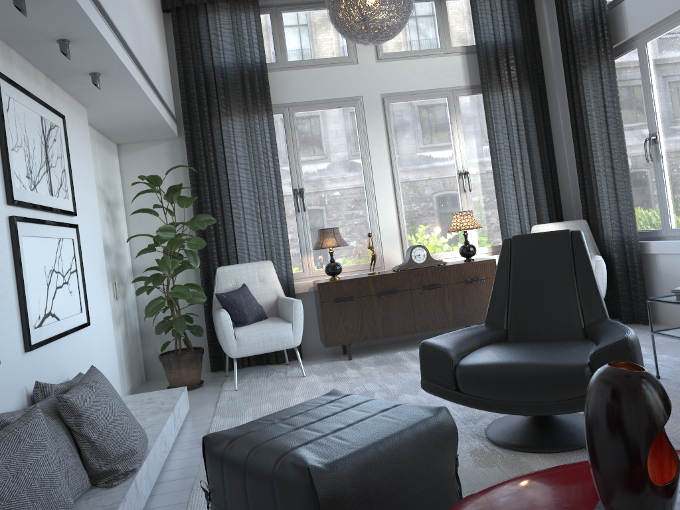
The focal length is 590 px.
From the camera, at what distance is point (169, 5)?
15.3ft

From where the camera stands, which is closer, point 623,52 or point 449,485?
point 449,485

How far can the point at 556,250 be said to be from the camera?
2.74m

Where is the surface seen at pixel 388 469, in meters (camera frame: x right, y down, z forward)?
(0.13, 0.62, 1.54)

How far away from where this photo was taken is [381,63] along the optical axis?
196 inches

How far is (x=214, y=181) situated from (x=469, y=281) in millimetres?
2132

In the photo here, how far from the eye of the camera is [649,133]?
4201 mm

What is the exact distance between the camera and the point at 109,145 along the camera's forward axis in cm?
447

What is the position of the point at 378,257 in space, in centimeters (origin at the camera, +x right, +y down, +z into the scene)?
(32, 22, 492)

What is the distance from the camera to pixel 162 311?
429cm

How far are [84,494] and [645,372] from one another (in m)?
1.84

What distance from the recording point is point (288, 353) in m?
4.66

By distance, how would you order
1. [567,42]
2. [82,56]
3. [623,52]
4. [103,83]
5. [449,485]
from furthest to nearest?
[567,42] → [623,52] → [103,83] → [82,56] → [449,485]

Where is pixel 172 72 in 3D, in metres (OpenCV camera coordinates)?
(-1.35, -1.29, 4.75)

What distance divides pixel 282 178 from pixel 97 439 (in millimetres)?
3052

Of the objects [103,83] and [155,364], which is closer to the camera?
[103,83]

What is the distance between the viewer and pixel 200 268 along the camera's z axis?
464cm

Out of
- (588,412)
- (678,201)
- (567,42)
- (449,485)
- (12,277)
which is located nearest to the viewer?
(588,412)

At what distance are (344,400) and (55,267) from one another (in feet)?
4.95

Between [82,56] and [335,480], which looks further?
[82,56]

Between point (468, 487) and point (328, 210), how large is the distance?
312cm

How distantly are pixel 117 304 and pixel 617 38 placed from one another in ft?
13.5

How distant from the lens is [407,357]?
4259 mm
